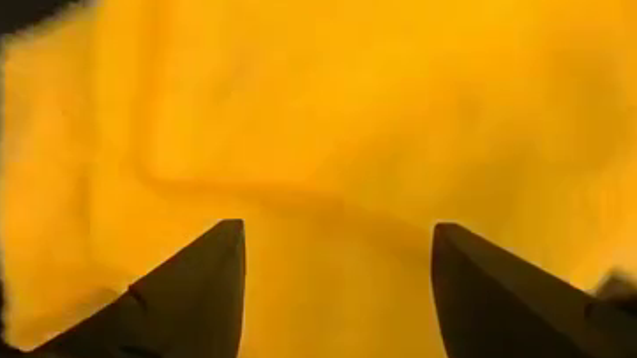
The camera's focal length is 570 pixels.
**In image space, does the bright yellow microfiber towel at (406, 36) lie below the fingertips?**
no

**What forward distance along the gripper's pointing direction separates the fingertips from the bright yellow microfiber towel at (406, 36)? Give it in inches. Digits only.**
2.3

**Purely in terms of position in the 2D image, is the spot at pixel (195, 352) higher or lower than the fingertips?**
lower

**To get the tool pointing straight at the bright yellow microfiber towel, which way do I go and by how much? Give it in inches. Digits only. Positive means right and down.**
[0.8, -1.1]

